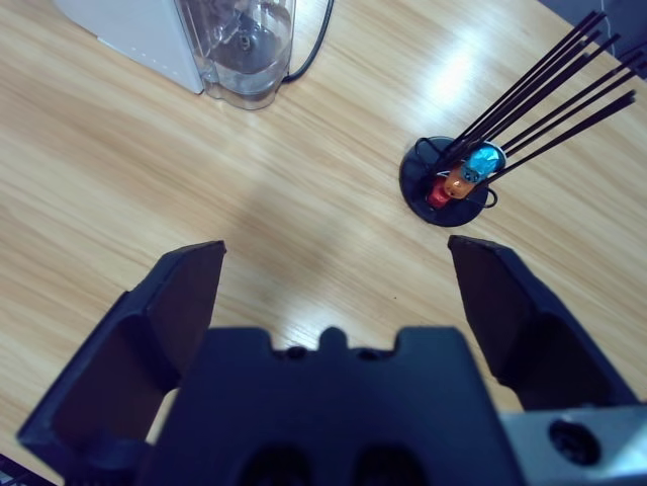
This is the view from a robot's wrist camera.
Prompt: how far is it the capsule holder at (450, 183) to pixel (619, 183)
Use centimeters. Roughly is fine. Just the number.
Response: 32

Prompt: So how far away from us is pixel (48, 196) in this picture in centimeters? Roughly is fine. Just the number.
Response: 28

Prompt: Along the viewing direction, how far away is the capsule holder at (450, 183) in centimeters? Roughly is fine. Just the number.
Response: 29

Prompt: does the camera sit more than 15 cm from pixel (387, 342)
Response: Yep

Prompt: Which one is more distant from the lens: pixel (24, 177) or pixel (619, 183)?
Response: pixel (619, 183)

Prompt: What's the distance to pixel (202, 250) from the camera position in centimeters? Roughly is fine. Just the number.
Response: 10

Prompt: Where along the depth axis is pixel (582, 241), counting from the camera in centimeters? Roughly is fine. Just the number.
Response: 39

